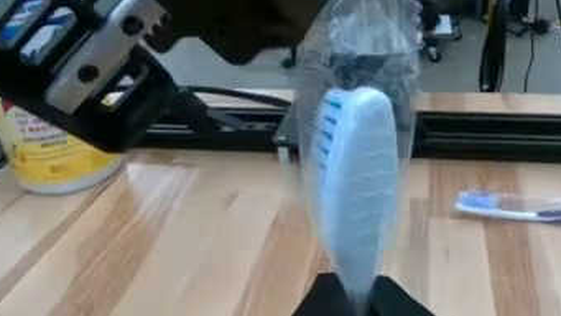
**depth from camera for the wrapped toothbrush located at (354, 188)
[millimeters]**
~92 millimeters.

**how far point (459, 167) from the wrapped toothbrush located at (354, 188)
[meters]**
~0.453 meters.

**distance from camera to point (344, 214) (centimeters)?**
~9.2 centimeters.

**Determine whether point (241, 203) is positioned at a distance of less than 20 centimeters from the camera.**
No.

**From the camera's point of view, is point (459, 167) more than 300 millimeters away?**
Yes.

